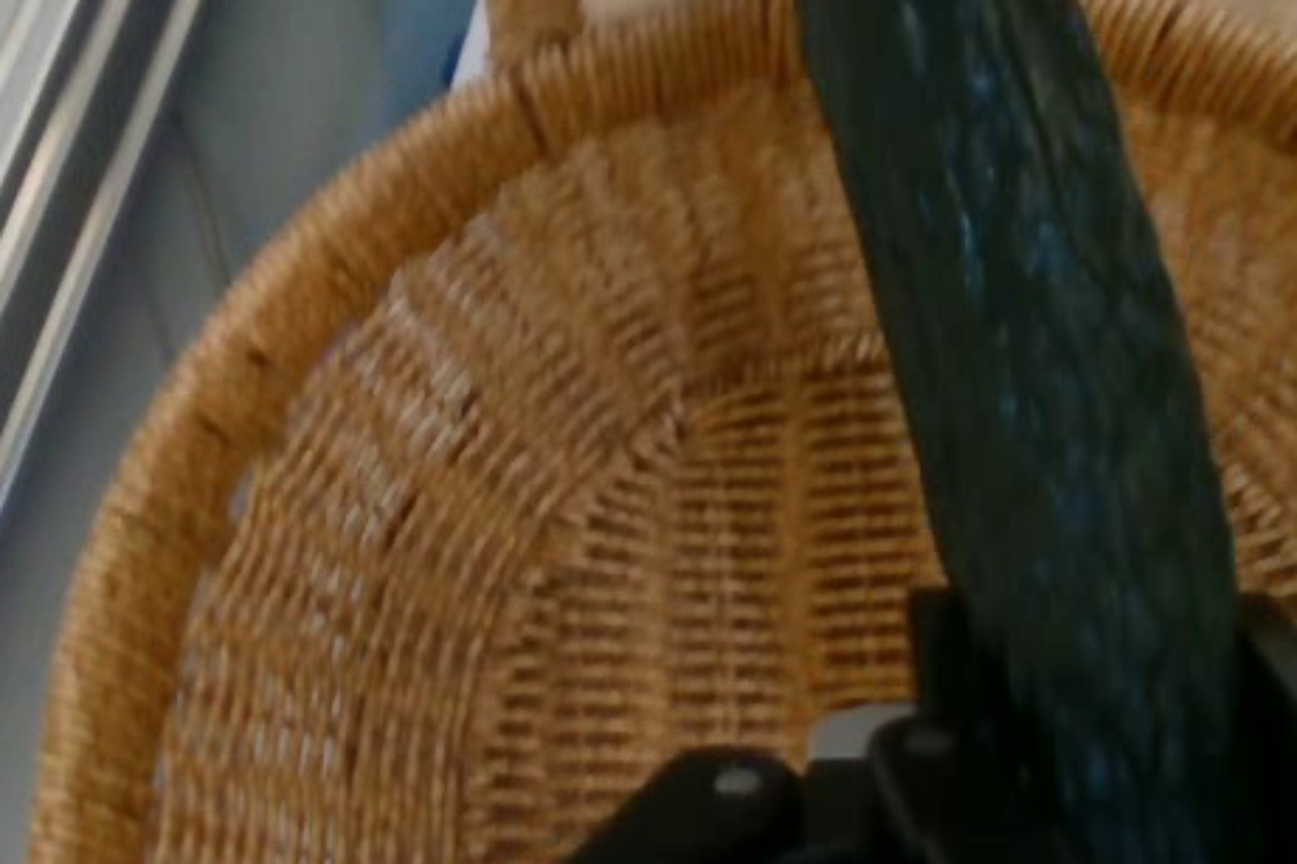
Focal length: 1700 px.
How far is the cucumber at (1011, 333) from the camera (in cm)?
16.0
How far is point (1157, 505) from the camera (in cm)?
15.5
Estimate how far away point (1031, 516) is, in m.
0.155
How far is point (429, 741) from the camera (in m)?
0.338
